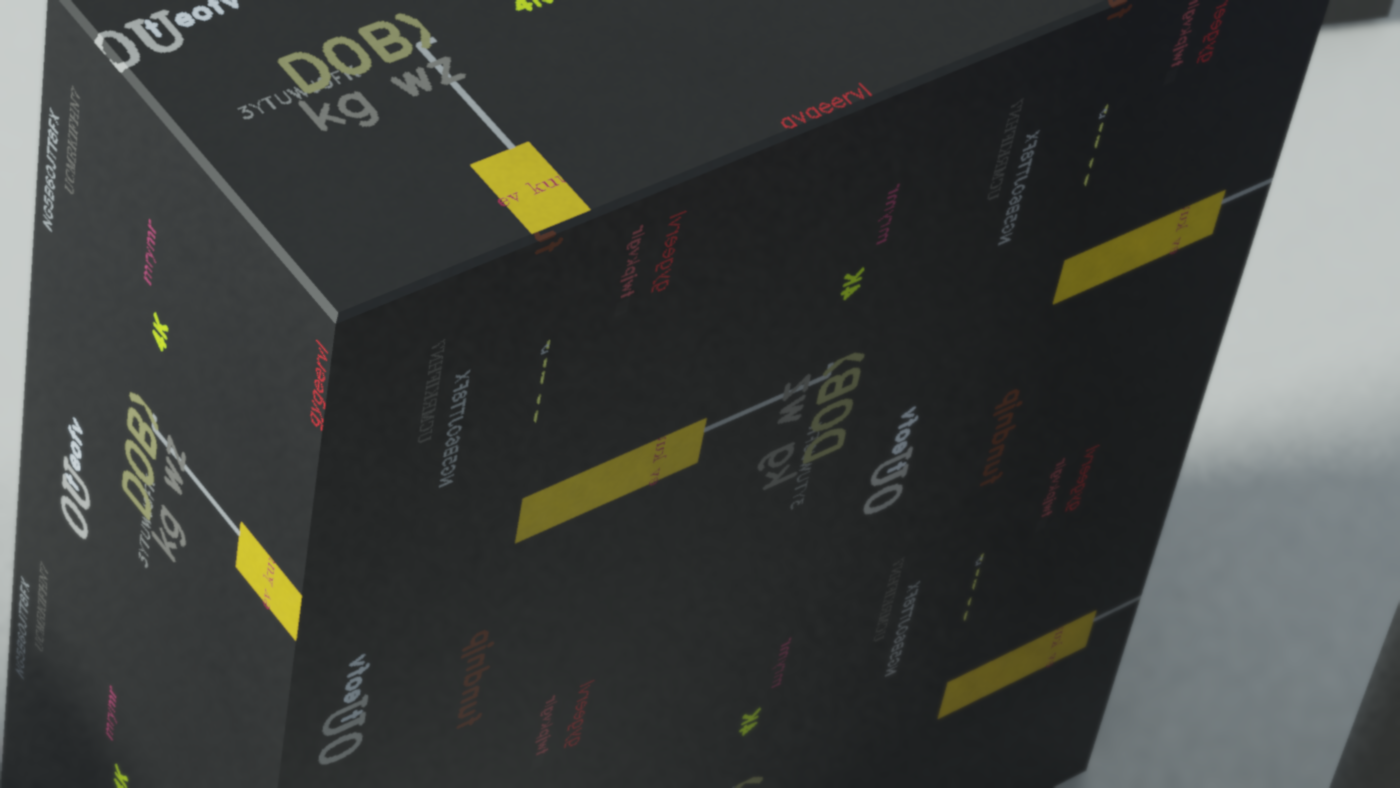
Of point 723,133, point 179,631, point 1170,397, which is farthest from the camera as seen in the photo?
point 1170,397

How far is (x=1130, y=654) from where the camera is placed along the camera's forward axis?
796 millimetres

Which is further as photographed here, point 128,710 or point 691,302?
point 128,710

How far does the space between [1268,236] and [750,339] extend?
263mm

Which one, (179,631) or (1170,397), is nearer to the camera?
(179,631)

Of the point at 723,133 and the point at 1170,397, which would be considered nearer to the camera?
the point at 723,133

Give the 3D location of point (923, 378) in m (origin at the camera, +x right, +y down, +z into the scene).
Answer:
(0.030, -0.002, 0.659)

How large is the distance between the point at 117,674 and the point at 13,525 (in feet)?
0.42

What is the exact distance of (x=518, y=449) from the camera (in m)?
0.61

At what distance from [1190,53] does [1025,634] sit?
0.393 ft

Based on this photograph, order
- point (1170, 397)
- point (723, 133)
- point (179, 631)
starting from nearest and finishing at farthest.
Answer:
1. point (723, 133)
2. point (179, 631)
3. point (1170, 397)

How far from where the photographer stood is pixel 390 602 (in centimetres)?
61.4

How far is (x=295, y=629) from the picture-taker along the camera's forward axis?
0.61m

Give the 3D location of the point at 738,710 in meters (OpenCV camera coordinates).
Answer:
(0.005, 0.045, 0.691)

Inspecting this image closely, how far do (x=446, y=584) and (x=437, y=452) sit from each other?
0.03m

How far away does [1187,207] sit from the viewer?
26.44 inches

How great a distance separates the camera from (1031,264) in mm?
656

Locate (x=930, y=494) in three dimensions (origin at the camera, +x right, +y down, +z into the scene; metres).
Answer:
(0.032, 0.014, 0.682)

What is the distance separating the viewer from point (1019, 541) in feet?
2.32

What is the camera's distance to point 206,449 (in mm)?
608

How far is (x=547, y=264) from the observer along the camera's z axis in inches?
23.00

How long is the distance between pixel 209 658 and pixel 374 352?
0.07 m

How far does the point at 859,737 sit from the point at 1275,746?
3.81 inches
